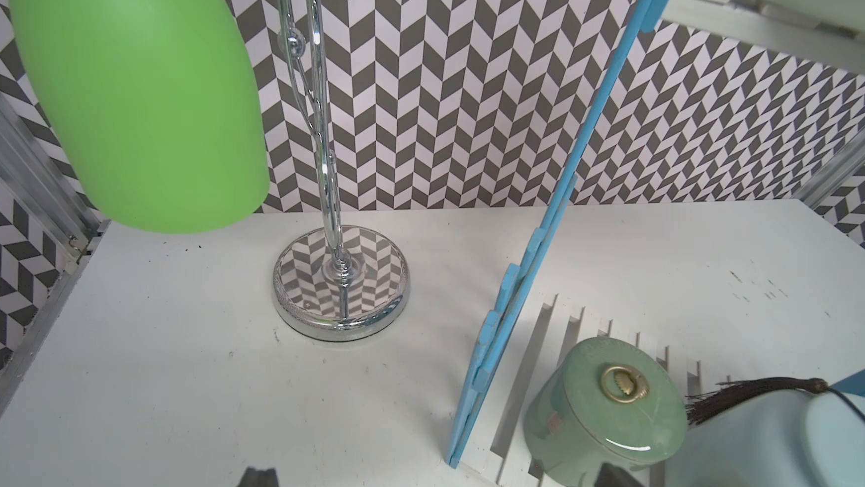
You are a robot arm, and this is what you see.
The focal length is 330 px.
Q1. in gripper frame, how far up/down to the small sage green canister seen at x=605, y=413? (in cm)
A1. 7.6 cm down

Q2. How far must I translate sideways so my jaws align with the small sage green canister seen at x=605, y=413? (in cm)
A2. 11.8 cm right

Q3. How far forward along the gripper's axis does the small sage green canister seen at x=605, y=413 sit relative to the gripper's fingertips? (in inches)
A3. around 3.8 in

